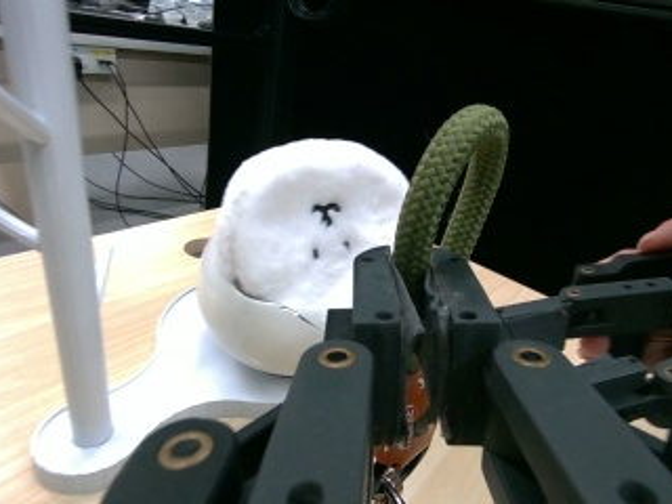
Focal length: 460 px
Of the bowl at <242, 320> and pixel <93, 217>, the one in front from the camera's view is the bowl at <242, 320>.
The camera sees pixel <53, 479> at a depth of 25.1 cm.
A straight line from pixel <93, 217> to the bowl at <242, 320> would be 181.2 cm long.
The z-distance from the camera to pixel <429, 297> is 9.5 cm.
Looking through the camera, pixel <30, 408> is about 29.8 cm away.
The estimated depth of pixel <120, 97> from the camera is 156.4 cm.
